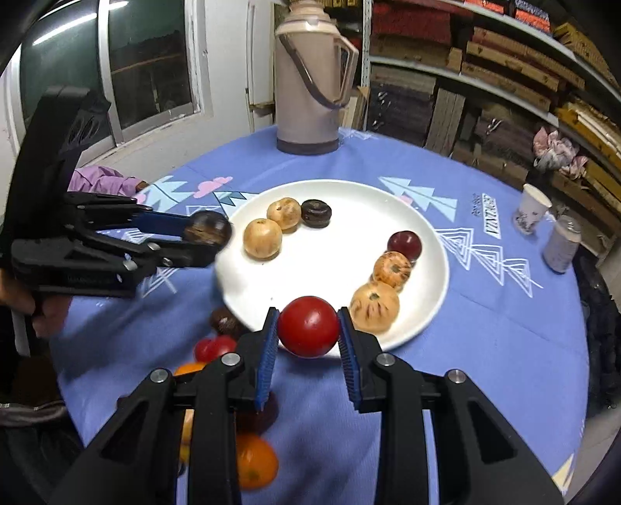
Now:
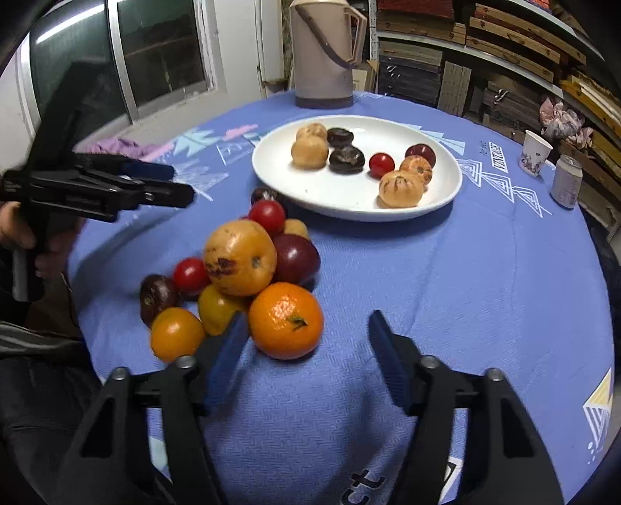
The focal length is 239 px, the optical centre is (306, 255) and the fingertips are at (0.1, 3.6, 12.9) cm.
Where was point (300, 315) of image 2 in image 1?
[256, 471]
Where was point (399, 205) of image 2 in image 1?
[369, 327]
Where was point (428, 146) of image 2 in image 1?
[414, 234]
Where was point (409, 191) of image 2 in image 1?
[382, 317]
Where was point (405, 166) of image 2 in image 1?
[380, 272]
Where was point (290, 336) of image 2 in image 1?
[249, 484]
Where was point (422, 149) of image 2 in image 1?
[408, 239]
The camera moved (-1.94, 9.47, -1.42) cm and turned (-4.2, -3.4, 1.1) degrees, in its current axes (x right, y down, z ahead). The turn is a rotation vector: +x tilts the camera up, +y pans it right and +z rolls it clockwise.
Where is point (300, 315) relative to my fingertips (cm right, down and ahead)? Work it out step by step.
In image 1: (256, 471)
Lens distortion: too large to triangulate
Estimated depth: about 12.4 cm
Right of the camera = (x - centre x) * depth / focal length = (300 - 306) * 12.4 / 239 = -0.3 cm
Down from the camera = (y - centre y) * depth / focal length = (315 - 255) * 12.4 / 239 = 3.1 cm
From the fingertips = (right, down, depth) - fingertips = (-0.3, 3.1, 12.4) - (0.1, 3.6, 12.9) = (-0.4, -0.5, -0.5) cm
Would closing now pinch that exact spot? yes
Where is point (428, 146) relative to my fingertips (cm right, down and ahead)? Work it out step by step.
In image 1: (414, 234)
Lens distortion: too large to triangulate
Estimated depth: about 24.5 cm
Right of the camera: about 15.0 cm
Down from the camera: about -13.5 cm
From the fingertips = (right, down, depth) - fingertips = (15.0, -13.5, 24.5) - (0.1, 3.6, 12.9) = (14.9, -17.1, 11.6) cm
Would closing now pinch that exact spot? no
